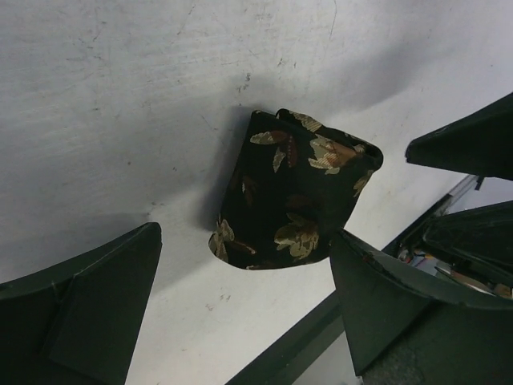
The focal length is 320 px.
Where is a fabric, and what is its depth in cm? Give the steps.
Pixel: (301, 174)
Endpoints: (272, 268), (321, 124)
Span in pixels = √((321 − 272)² + (268 − 124)²) = 152 px
Physical span ≈ 7.4 cm
Distance = focal length × physical span ÷ span in pixels = 320 × 7.4 ÷ 152 = 15.6 cm
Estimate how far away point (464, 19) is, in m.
0.303
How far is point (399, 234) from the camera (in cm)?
47.4
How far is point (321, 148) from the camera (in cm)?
14.0
